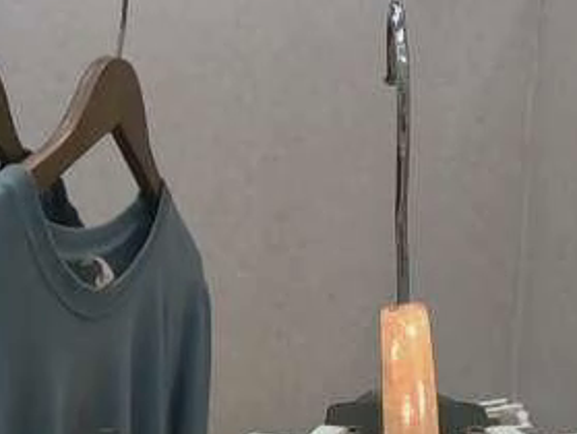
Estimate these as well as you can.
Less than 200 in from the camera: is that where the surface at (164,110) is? yes
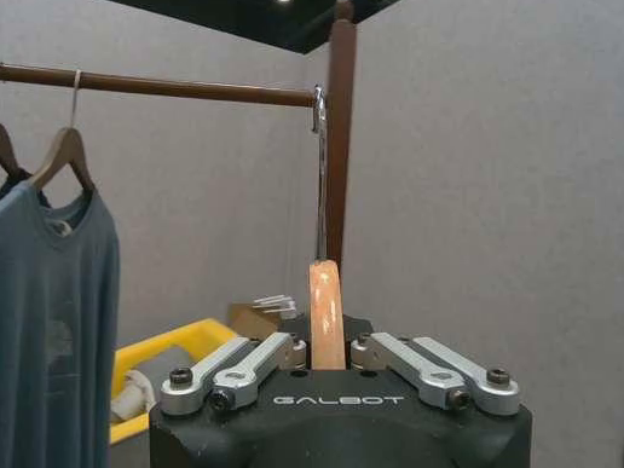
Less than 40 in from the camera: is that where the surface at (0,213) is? yes
